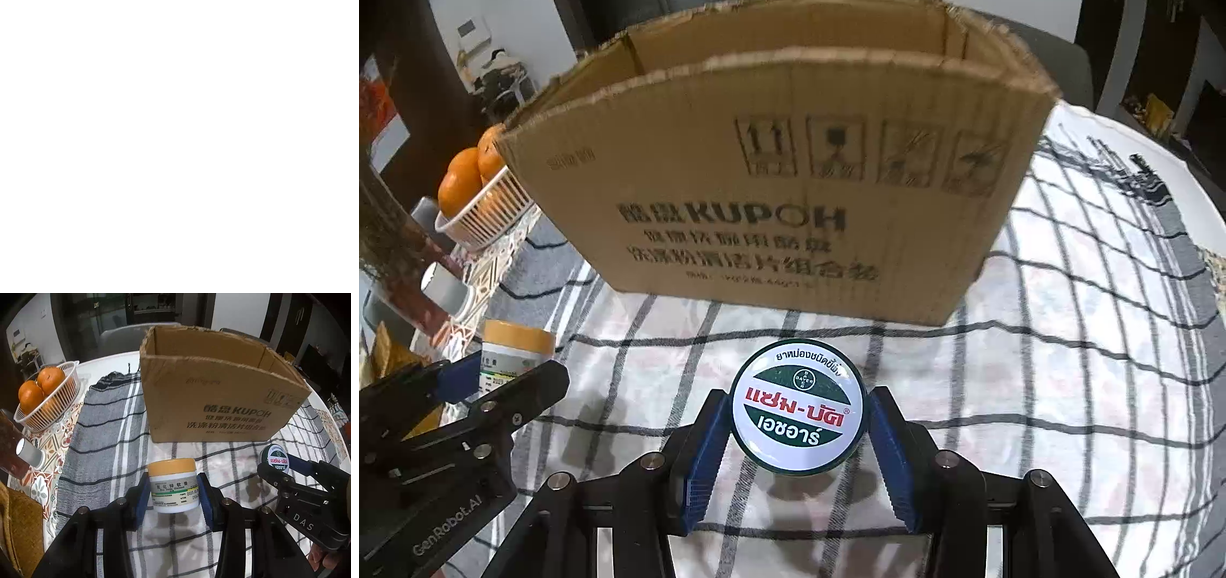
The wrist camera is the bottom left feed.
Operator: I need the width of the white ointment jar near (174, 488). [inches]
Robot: The white ointment jar near (174, 488) measures 1.4 in across.
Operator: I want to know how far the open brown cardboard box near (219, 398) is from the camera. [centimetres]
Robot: The open brown cardboard box near (219, 398) appears at a camera distance of 13.2 cm.
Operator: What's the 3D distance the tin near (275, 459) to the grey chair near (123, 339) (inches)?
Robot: From the tin near (275, 459) to the grey chair near (123, 339) it is 24.2 in.
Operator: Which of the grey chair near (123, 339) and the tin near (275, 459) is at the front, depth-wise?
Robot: Measured from the camera, the closer of the grey chair near (123, 339) and the tin near (275, 459) is the tin.
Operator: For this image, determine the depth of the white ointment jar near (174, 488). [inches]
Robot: The distance from the camera to the white ointment jar near (174, 488) is 3.6 in.
